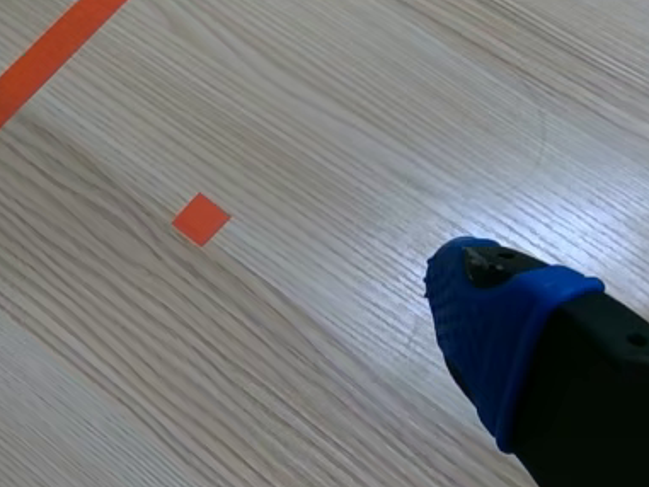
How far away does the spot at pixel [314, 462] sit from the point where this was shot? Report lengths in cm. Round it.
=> 28 centimetres
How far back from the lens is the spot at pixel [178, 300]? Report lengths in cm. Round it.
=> 29 centimetres
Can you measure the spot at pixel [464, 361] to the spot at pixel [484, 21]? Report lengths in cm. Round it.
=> 29 centimetres
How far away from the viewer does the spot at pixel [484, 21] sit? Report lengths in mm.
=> 354 millimetres
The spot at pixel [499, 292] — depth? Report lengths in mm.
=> 98 millimetres
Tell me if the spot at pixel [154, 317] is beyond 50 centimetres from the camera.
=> No
